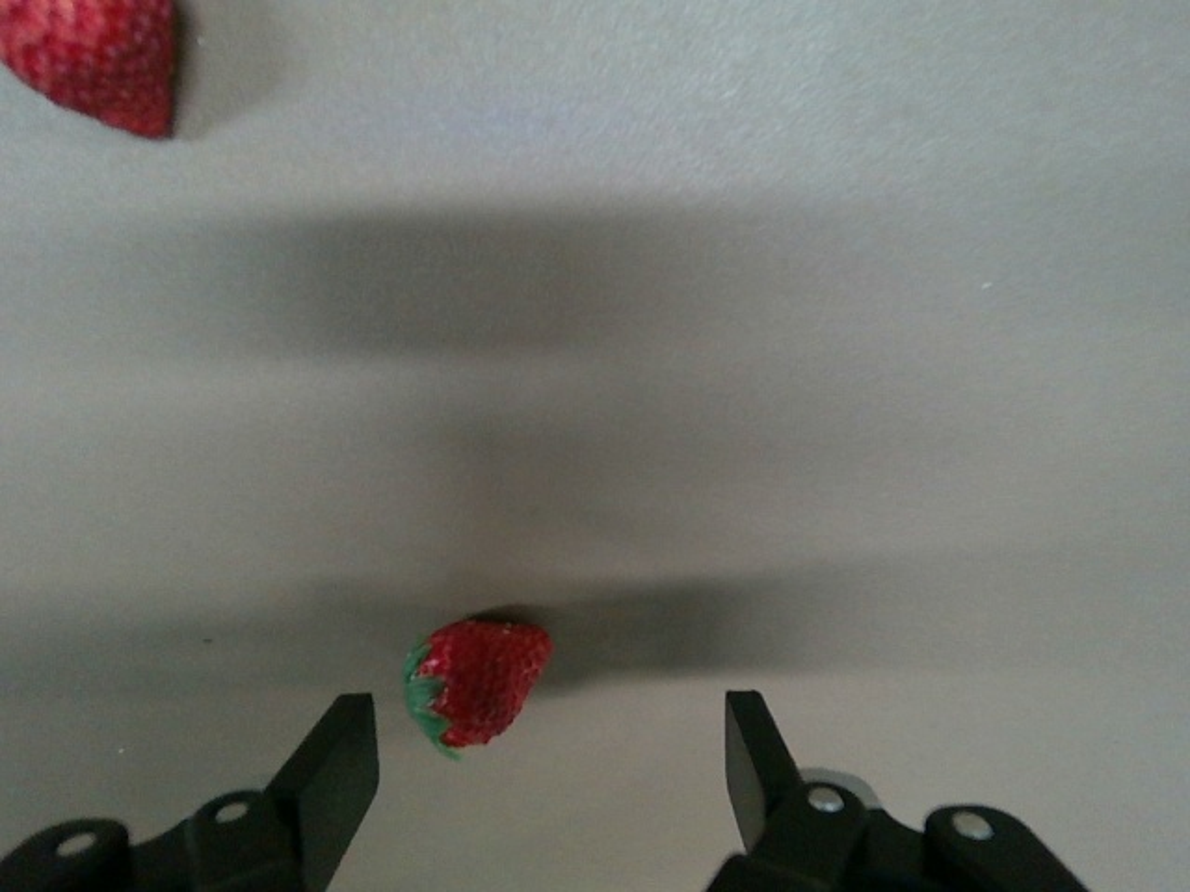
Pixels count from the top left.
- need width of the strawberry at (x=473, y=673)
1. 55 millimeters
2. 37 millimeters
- 2. 37 millimeters
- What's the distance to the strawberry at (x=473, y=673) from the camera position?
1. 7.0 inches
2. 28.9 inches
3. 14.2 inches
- 1. 7.0 inches
